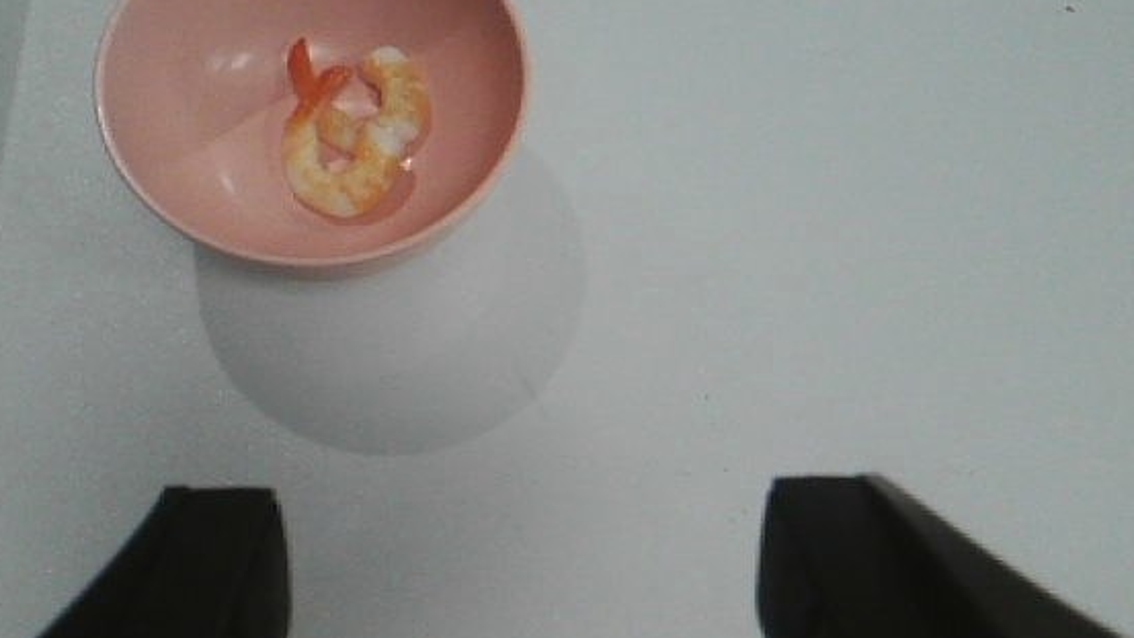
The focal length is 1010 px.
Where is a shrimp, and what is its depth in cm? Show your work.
Pixel: (343, 193)
Opposite edges: (288, 127), (423, 131)
Apparent span = sqrt((423 - 288)^2 + (131 - 127)^2) = 135 px
True span ≈ 4.8 cm
Distance = focal length * true span / apparent span = 1010 * 4.8 / 135 = 35.9 cm
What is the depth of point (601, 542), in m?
0.33
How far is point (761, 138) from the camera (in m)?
0.39
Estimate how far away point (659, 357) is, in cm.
35.4
